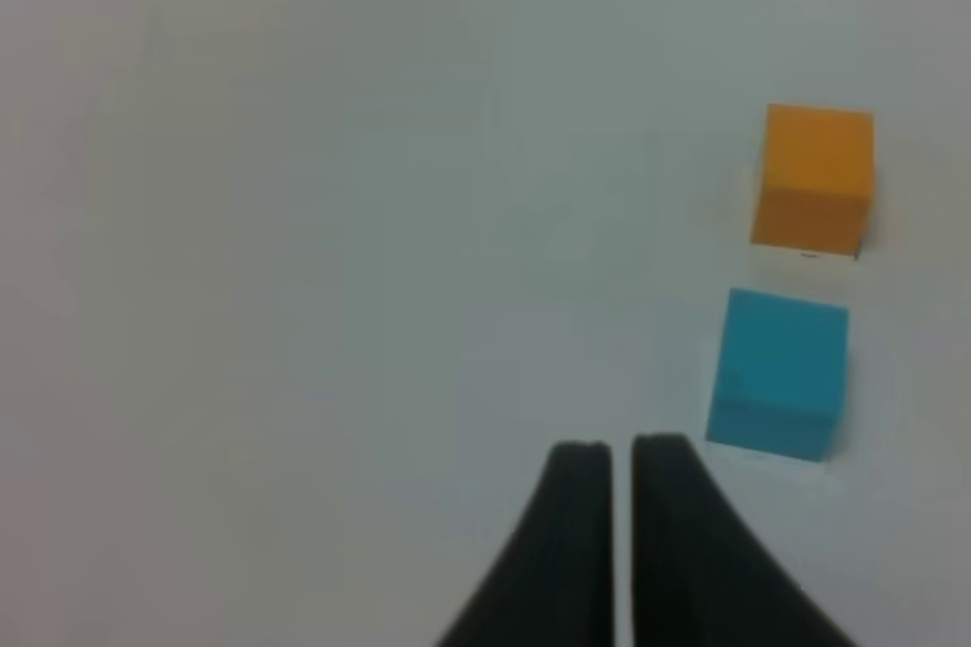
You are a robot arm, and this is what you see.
Pulling a blind down over this picture from the top, which disappears first: the cyan-blue block at (x=780, y=379) or the orange cube at (x=816, y=192)?
=> the orange cube
Scanning this photo from bottom to top, which of the orange cube at (x=816, y=192) or the cyan-blue block at (x=780, y=379) do you reach last?
=> the orange cube
